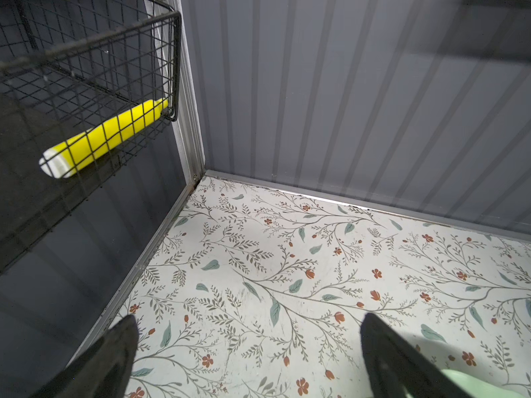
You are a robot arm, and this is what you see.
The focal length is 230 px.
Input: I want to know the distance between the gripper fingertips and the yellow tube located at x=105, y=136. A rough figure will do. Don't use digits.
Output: Thirteen centimetres
